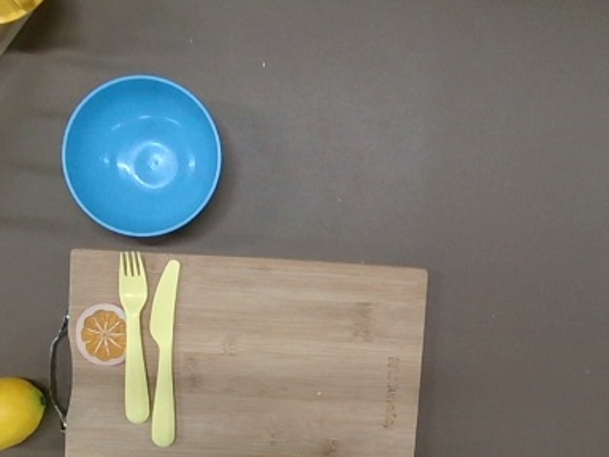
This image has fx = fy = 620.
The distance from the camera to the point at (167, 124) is 55.9 centimeters.
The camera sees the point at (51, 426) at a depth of 56.2 centimeters.
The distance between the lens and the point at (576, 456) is 57.9 centimeters.
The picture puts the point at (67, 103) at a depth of 57.5 centimeters.
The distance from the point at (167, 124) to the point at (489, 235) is 31.4 centimeters.
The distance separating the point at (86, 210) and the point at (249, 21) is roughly 22.9 centimeters.
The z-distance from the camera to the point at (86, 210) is 52.2 centimeters.
